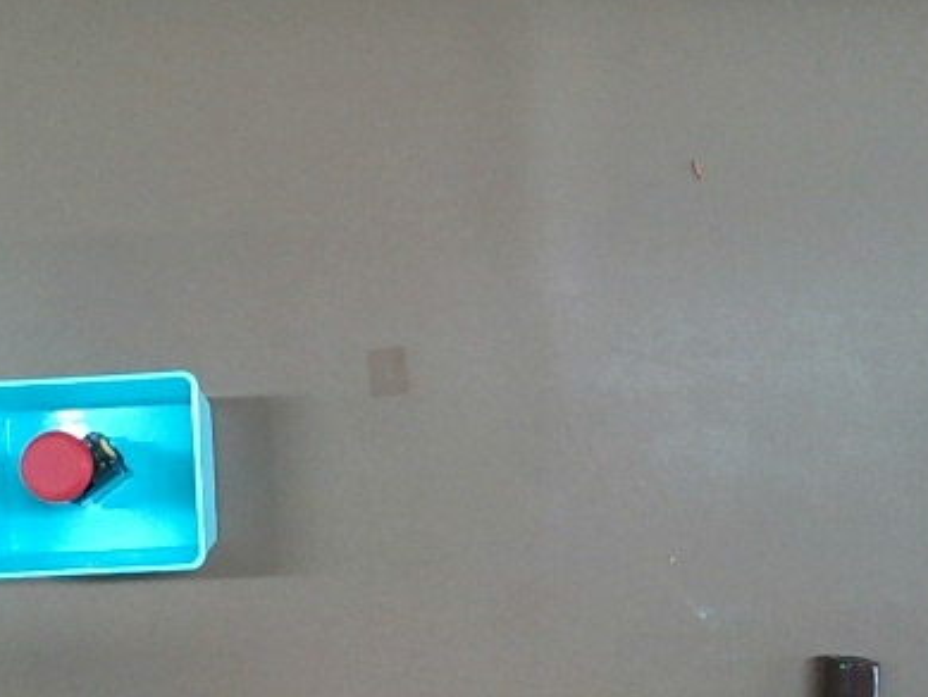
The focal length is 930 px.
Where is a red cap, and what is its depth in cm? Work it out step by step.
Position in the image: (56, 464)
Endpoints: (22, 465), (94, 465)
Size in the image = 94 − 22 = 72 px
True size ≈ 3.9 cm
Depth = focal length × true size ÷ size in the image = 930 × 3.9 ÷ 72 = 50.4 cm
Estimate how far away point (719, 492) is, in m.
0.57
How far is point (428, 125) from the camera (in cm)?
57.7
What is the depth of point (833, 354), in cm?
57.5
